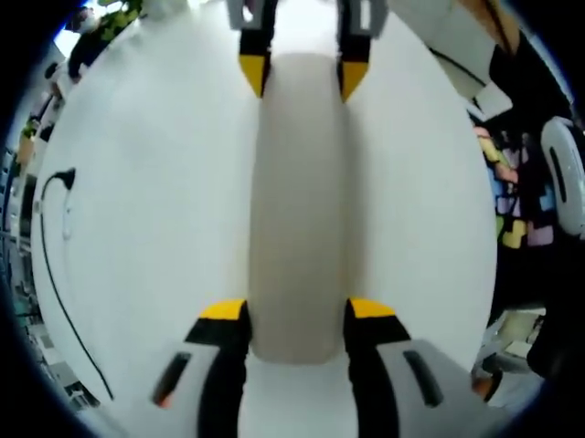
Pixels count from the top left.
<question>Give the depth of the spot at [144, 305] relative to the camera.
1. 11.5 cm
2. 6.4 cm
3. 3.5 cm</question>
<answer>1</answer>
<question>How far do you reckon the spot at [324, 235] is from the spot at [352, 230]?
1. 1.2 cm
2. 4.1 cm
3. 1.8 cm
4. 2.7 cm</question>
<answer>2</answer>
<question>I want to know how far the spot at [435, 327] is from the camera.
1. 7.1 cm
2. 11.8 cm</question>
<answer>2</answer>
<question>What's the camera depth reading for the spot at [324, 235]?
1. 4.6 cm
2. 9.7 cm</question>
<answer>2</answer>
